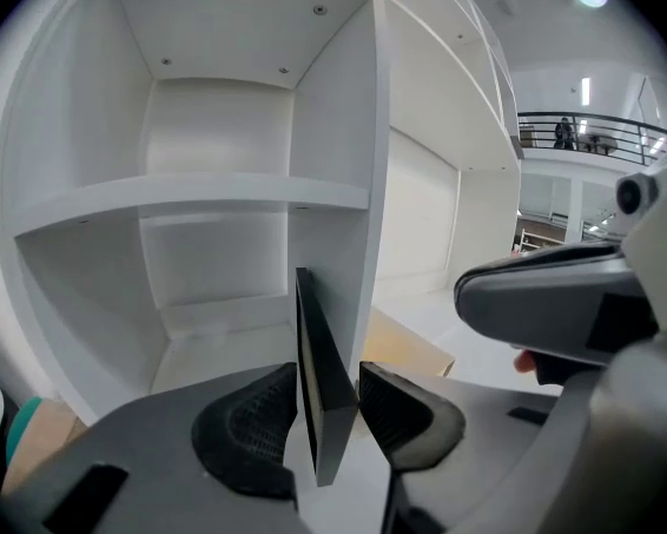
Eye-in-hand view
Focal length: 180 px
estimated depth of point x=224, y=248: 295 mm.
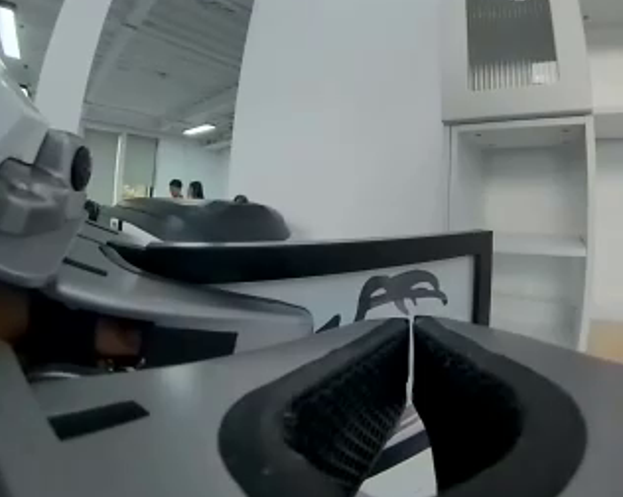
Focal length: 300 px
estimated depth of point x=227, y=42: 2352 mm.
